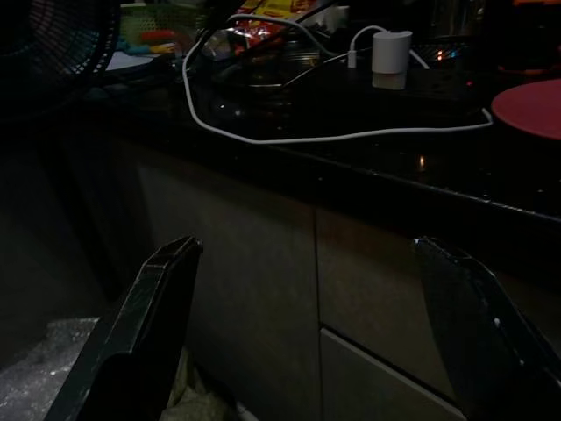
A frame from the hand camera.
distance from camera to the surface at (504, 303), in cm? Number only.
7.4
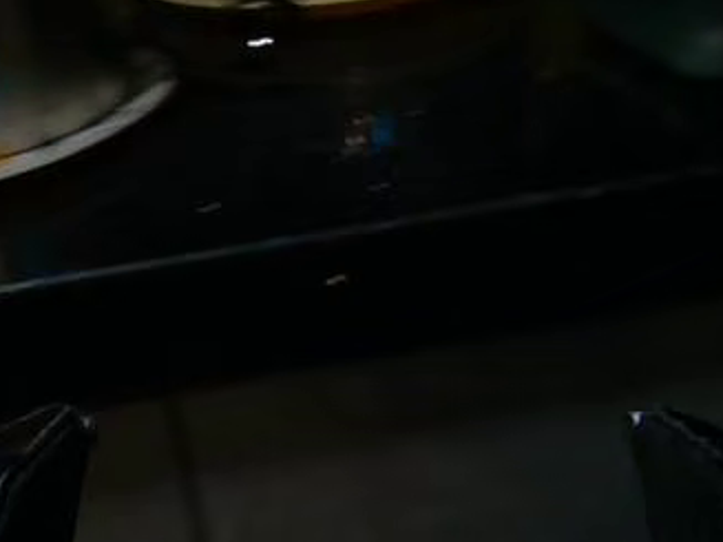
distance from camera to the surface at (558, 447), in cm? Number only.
35.0
